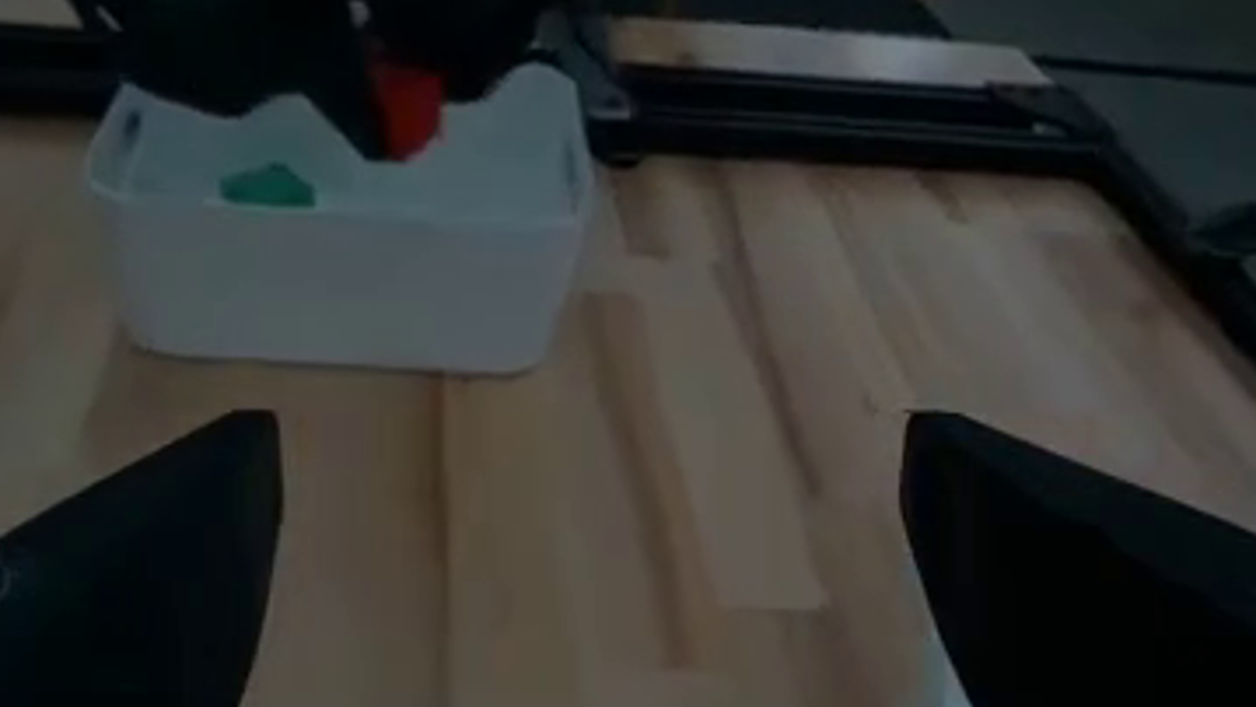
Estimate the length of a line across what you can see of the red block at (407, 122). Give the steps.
True size ≈ 3.7 cm
Endpoints: (407, 64), (407, 155)
Size in the image = 155 − 64 = 91 px
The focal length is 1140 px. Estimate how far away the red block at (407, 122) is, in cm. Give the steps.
Depth = focal length × true size ÷ size in the image = 1140 × 3.7 ÷ 91 = 46.4 cm
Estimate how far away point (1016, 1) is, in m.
3.13
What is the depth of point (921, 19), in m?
2.89
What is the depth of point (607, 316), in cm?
51.6
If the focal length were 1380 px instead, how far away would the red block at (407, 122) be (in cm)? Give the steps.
Depth = focal length × true size ÷ size in the image = 1380 × 3.7 ÷ 91 = 56.1 cm
